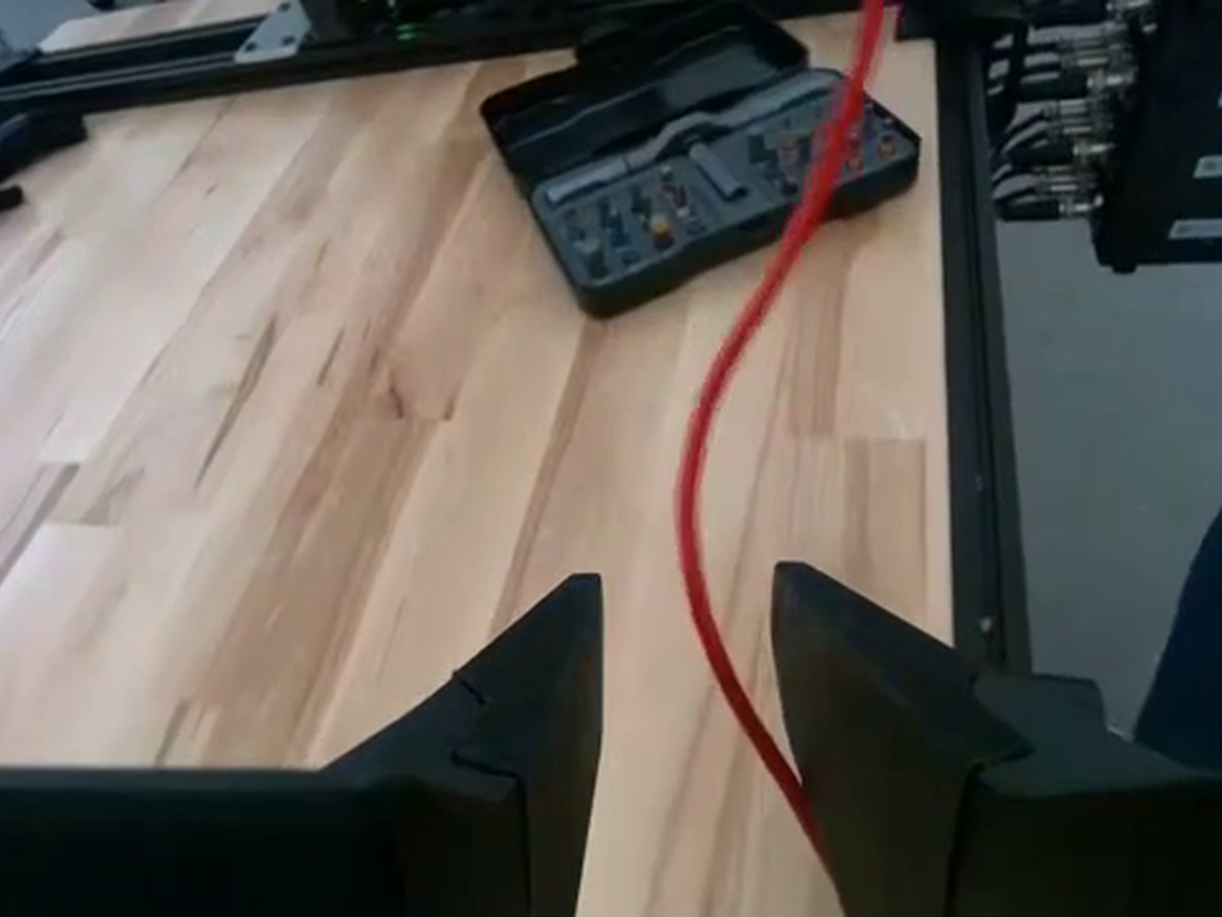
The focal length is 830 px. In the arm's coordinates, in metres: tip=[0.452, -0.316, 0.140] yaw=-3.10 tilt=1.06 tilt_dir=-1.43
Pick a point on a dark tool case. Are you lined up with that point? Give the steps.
Dark tool case: pixel (663, 138)
Where the gripper would land, going straight down: (734, 874)
Offset right in the image ≈ 0.001 m
Offset up in the image ≈ 0.301 m
Image right, in the arm's axes = (cos(yaw), sin(yaw)) = (cos(-3.10), sin(-3.10)) = (-0.999, -0.042)
Image up, in the arm's axes = (-sin(yaw), cos(yaw)) = (0.042, -0.999)
Move = offset right × image right + offset up × image up = 0.001 × (-0.999, -0.042) + 0.301 × (0.042, -0.999) = (0.012, -0.301) m
New position = tip + move = (0.452, -0.316) + (0.012, -0.301) = (0.464, -0.617) m
Length of the move = √(0.012² + (-0.301)²) = 0.301 m
Lined up (within 0.02 m)? 0.301 ≥ 0.02, so no
